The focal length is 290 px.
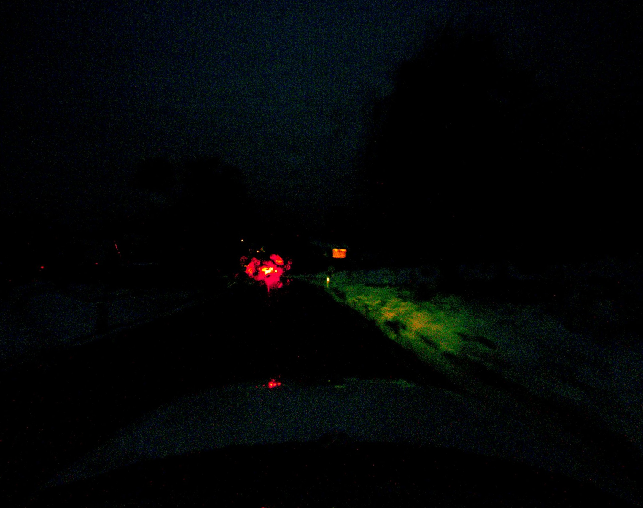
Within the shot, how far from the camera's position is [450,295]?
26.8 ft

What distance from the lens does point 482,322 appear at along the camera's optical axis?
17.5 feet

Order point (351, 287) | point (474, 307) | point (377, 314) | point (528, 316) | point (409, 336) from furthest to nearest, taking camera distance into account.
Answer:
point (351, 287) > point (377, 314) > point (474, 307) > point (409, 336) > point (528, 316)

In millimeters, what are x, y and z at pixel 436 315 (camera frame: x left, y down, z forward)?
(-2654, 1401, 6643)

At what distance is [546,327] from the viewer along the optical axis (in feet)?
14.1

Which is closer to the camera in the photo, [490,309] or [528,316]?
[528,316]

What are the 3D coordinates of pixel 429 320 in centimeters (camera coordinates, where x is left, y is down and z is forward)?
(-236, 144, 628)

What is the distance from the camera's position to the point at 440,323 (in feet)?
19.6

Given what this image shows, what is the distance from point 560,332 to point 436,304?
362 cm

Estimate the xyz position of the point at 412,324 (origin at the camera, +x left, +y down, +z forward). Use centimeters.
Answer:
(-204, 157, 641)

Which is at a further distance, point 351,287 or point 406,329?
point 351,287

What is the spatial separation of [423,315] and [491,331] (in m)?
2.17

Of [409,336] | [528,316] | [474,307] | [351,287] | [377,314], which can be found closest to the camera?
[528,316]

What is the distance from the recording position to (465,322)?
5586 millimetres

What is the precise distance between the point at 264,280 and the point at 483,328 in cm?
4070

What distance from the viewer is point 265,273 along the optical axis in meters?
44.0

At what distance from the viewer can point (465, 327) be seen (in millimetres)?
5292

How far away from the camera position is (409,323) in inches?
258

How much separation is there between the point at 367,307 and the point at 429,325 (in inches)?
145

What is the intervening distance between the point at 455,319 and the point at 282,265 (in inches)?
1924

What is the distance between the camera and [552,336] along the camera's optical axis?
4.00 meters

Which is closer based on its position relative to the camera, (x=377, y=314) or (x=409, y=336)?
(x=409, y=336)

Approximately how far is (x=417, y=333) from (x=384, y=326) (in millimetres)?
1241
